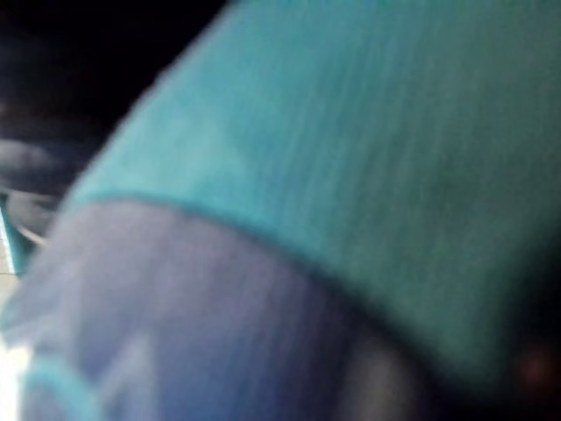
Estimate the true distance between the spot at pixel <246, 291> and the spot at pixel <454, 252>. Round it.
roughly 2 inches

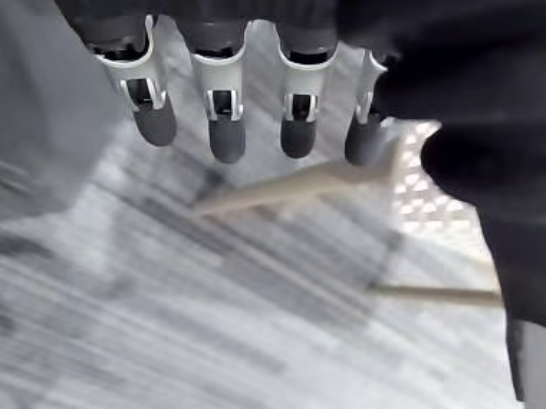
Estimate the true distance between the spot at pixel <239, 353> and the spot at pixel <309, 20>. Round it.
roughly 25 inches

